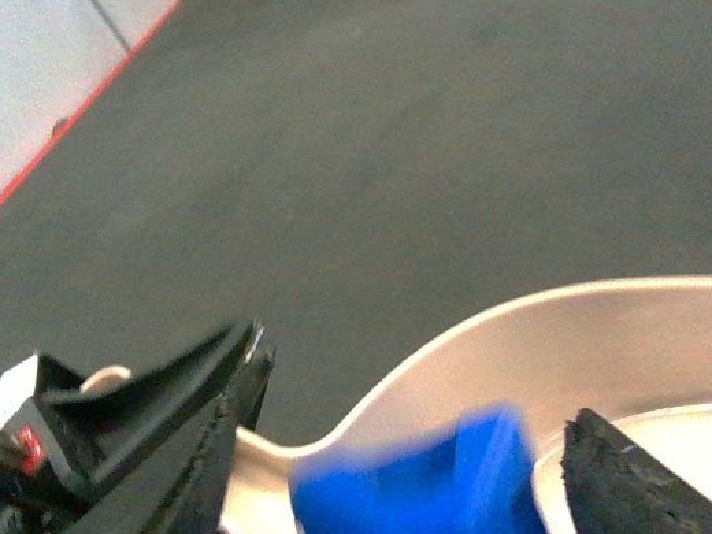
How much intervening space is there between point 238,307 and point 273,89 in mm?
454

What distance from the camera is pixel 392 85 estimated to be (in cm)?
73.9

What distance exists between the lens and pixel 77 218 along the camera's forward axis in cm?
84.6

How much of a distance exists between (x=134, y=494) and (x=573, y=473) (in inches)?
2.82

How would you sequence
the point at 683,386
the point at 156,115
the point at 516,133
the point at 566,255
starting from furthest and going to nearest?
the point at 156,115
the point at 516,133
the point at 566,255
the point at 683,386

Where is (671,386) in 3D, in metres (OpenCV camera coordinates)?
(0.096, 0.037, 0.168)

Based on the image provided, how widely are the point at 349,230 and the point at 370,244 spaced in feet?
0.12

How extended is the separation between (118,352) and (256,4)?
90.5 centimetres

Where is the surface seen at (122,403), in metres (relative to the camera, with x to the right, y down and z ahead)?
(-0.085, 0.049, 0.197)

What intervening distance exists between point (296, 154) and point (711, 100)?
0.45 m

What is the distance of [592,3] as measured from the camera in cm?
67.9

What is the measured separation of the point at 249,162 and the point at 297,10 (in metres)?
0.48

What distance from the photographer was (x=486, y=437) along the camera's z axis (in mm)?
123

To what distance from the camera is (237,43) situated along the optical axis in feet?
3.60

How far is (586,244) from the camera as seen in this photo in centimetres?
45.0

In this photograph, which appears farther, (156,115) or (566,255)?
(156,115)

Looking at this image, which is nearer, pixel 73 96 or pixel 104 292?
pixel 104 292

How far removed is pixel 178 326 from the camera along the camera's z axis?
58.1 centimetres

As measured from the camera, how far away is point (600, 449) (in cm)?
8.7

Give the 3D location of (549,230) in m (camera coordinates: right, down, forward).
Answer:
(0.165, -0.031, 0.475)

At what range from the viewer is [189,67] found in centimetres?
111.7

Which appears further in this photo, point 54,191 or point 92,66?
point 92,66

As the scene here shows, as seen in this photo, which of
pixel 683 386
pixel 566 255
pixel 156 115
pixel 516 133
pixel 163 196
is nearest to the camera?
pixel 683 386
